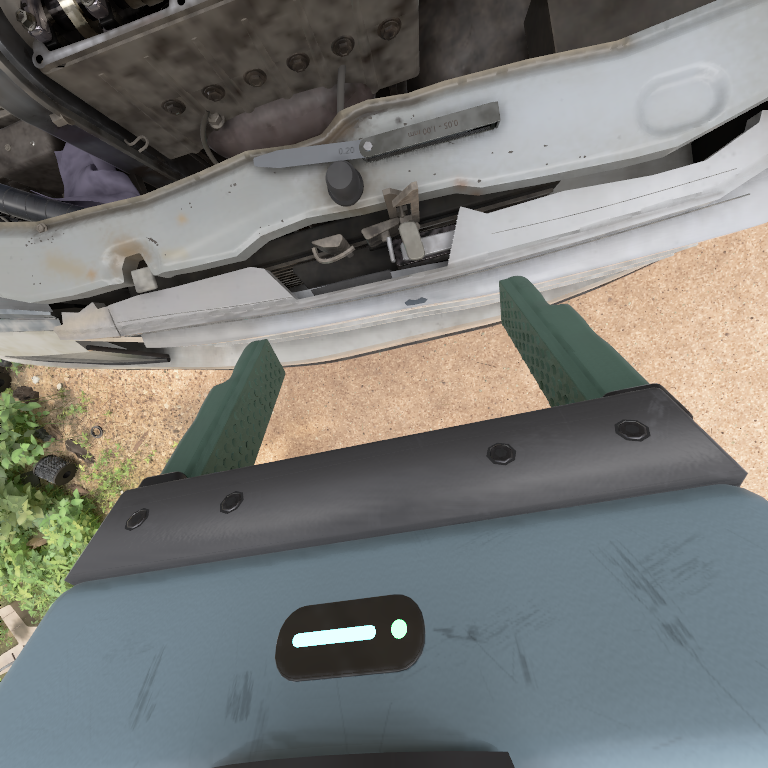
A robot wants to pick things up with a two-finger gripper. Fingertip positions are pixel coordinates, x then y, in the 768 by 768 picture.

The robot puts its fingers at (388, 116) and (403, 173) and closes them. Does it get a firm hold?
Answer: Yes

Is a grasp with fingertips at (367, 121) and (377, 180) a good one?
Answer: Yes

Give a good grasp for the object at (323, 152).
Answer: [[370, 125], [376, 176]]

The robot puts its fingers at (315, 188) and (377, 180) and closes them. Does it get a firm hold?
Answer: Yes

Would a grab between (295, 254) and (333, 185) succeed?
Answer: No

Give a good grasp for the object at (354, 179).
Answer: [[320, 202], [370, 168]]

